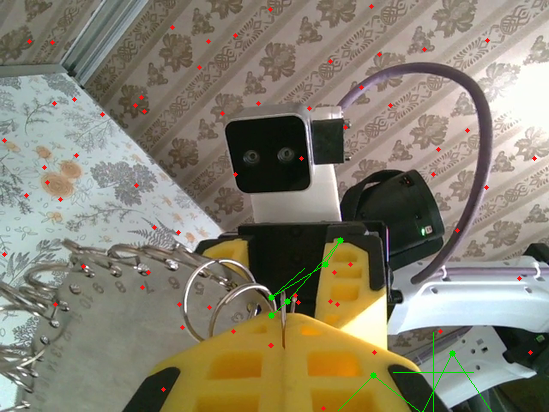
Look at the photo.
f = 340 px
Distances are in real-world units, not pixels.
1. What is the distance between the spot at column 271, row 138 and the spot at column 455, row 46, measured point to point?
0.560 m.
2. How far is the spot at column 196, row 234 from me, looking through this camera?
0.610 m.
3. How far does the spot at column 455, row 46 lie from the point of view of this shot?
0.568 m.
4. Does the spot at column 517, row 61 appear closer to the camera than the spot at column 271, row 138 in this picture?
Nope.
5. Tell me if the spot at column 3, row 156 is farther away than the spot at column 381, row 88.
Nope.
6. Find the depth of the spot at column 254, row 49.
0.609 m.
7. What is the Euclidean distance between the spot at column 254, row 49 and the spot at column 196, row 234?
0.355 m.
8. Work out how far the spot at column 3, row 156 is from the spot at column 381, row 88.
0.585 m.
